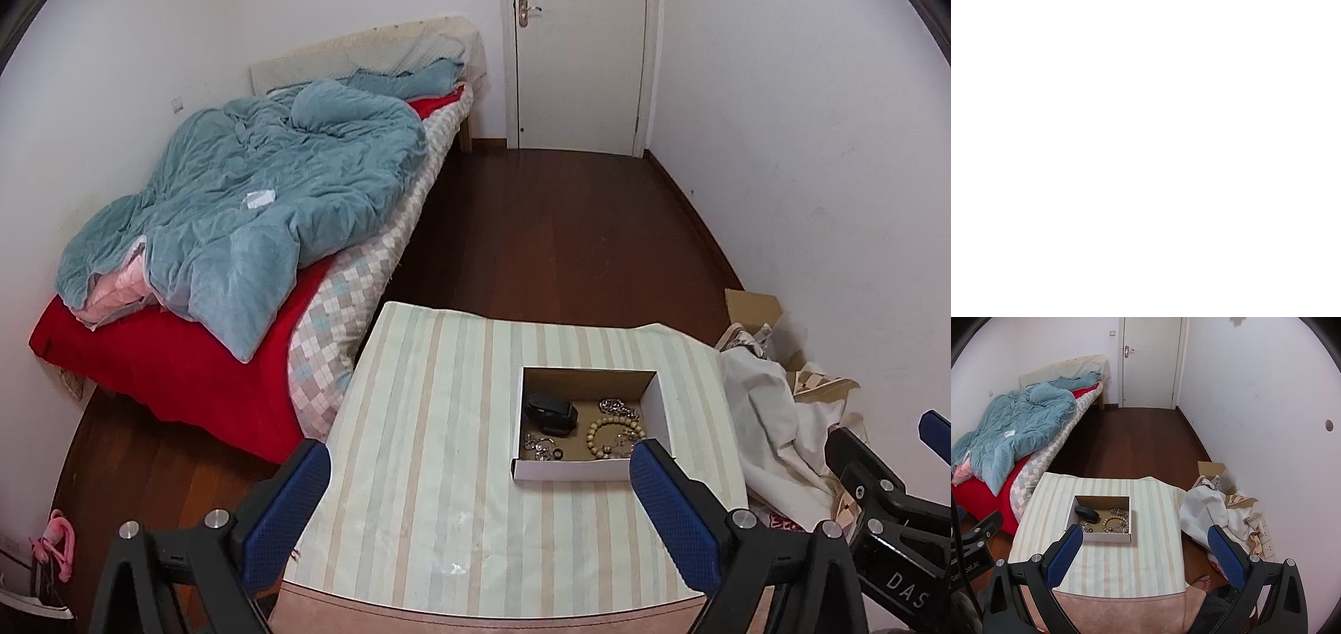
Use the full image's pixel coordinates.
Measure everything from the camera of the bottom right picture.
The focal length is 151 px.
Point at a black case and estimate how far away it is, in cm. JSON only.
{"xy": [1086, 512], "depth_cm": 41.8}
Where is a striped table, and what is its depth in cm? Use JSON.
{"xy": [1146, 556], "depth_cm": 39.2}
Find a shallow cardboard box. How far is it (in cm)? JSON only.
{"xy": [1107, 538], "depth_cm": 38.6}
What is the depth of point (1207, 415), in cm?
128.5
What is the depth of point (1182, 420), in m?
2.035
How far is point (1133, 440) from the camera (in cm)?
158.9
